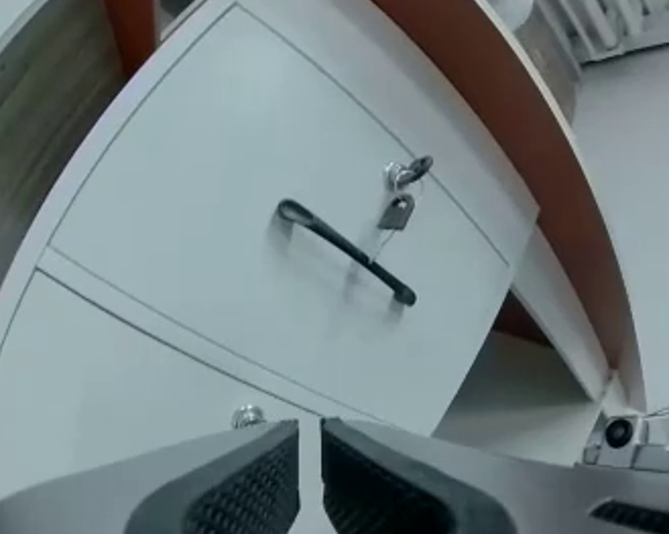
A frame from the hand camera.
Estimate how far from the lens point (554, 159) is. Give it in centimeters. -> about 22.8 centimeters
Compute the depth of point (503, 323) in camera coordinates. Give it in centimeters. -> about 69.8 centimeters
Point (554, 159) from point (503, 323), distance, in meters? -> about 0.567 meters
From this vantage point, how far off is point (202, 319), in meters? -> about 0.158 meters
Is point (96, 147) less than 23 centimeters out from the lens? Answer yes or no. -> yes
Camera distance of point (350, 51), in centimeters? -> about 18.1 centimeters
